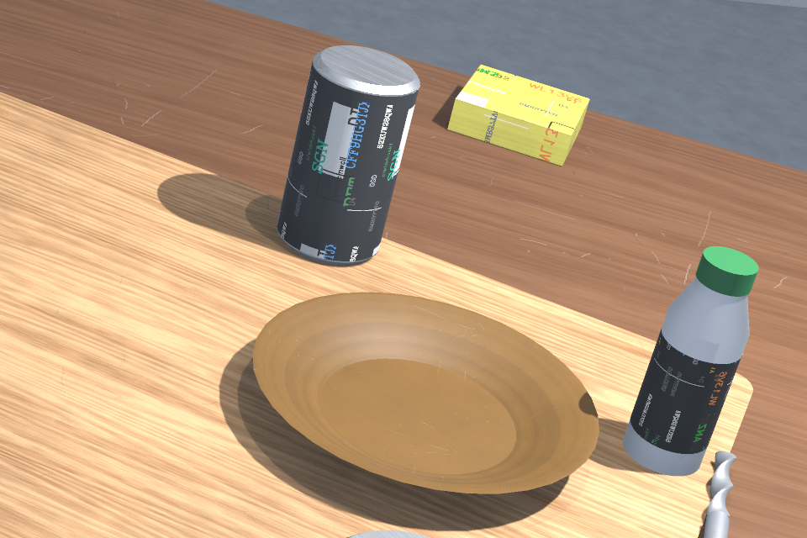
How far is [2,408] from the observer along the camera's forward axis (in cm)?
83.4

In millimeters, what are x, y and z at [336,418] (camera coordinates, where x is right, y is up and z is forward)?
(-35, -78, 887)

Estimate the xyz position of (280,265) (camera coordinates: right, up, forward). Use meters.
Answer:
(-0.075, 0.002, 1.027)

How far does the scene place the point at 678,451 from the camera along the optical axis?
2.992 feet

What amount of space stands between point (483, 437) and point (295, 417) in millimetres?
111

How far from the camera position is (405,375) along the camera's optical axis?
37.03 inches

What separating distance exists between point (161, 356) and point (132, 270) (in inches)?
3.56

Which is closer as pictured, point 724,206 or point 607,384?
point 607,384

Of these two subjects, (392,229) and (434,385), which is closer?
(434,385)

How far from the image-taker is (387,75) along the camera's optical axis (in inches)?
39.56

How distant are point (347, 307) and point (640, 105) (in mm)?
3189

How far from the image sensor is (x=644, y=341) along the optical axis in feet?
3.437

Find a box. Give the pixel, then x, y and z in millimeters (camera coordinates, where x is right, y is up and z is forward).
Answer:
(519, 114), at (86, 115, 1260)

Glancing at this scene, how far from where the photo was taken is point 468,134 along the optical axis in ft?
4.169

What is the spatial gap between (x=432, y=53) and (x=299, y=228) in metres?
3.064

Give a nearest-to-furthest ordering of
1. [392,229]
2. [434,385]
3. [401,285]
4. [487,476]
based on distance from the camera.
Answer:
[487,476], [434,385], [401,285], [392,229]

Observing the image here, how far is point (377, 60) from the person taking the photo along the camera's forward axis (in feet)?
3.353

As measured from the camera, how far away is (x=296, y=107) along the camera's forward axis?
1.247m
